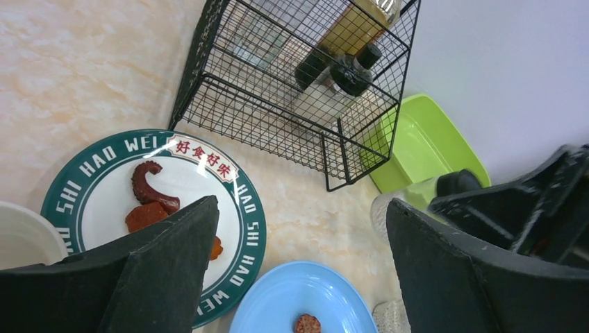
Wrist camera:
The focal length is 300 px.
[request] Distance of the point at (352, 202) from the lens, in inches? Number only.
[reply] 19.4
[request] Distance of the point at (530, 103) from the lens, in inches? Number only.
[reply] 28.6
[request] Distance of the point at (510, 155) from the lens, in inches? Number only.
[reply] 34.1
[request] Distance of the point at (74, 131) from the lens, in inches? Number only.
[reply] 11.4
